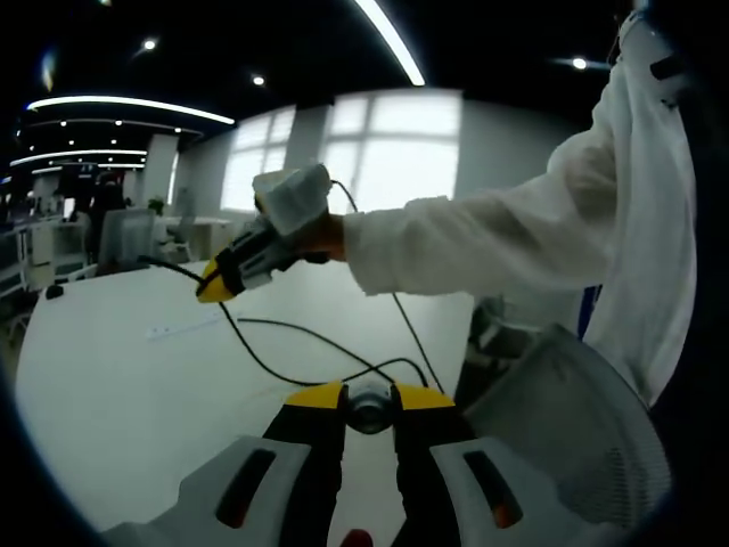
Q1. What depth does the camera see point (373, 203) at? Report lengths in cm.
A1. about 255.8 cm

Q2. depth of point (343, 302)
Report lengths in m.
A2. about 0.835 m

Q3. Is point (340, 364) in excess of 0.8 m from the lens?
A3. no

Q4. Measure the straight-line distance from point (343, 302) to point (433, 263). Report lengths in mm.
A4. about 619 mm

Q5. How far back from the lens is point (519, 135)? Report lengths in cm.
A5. about 175.1 cm

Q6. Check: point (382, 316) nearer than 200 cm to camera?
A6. yes

